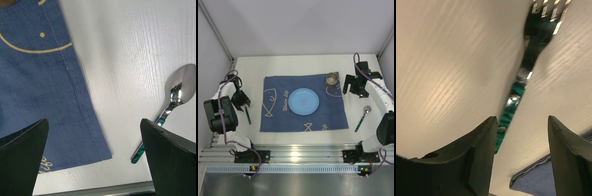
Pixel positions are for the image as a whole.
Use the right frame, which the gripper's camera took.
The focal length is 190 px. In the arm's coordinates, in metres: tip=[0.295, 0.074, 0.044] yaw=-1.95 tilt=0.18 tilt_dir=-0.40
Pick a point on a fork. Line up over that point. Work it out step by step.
Fork: pixel (514, 101)
Going straight down, the gripper lands at: (521, 103)
Error right in the image: about -0.007 m
Error up in the image: about 0.002 m
Image right, in the arm's axes = (cos(yaw), sin(yaw)) = (cos(-1.95), sin(-1.95)) = (-0.370, -0.929)
Image up, in the arm's axes = (-sin(yaw), cos(yaw)) = (0.929, -0.370)
Move = error right * image right + error up * image up = -0.007 * (-0.370, -0.929) + 0.002 * (0.929, -0.370) = (0.004, 0.006) m
New position = tip + move = (0.295, 0.074) + (0.004, 0.006) = (0.299, 0.080) m
Distance to move = sqrt(0.004^2 + 0.006^2) = 0.007 m
Lined up to begin with (within 0.02 m)? 0.007 < 0.02, so yes
